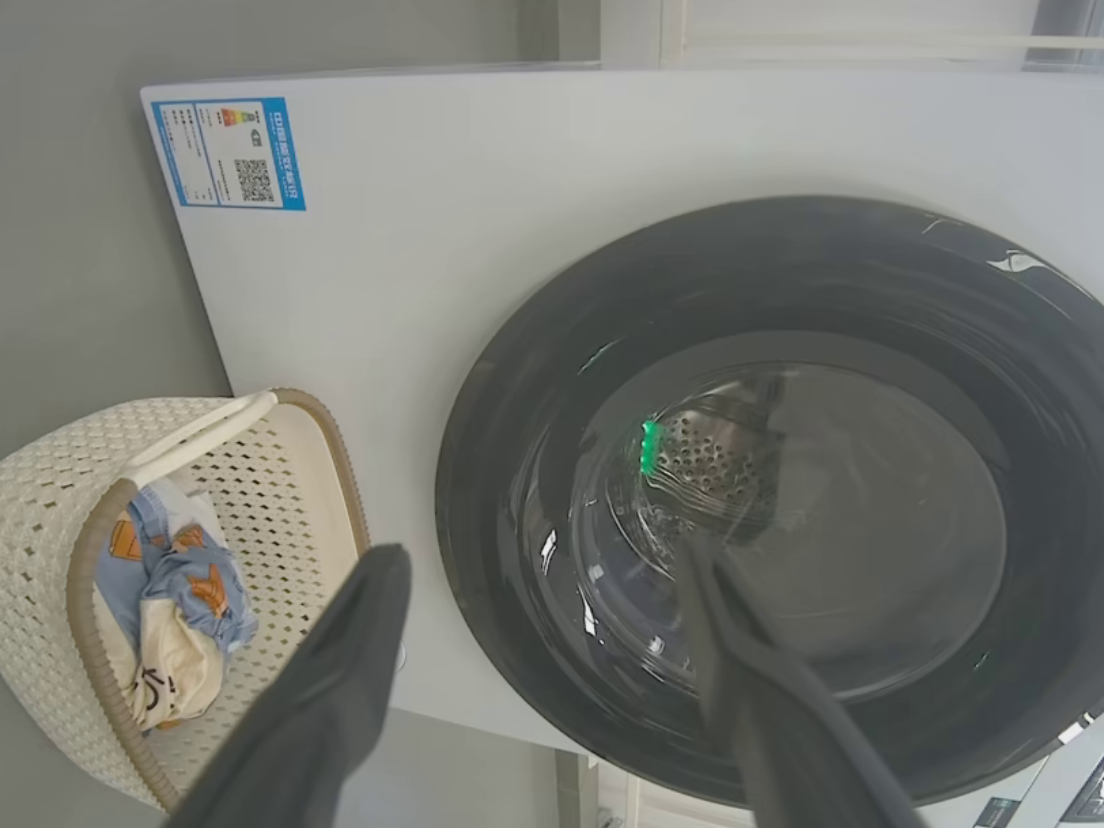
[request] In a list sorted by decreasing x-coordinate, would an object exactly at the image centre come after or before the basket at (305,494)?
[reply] Before.
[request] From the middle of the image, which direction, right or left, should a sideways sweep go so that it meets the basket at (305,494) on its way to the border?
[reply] Left.
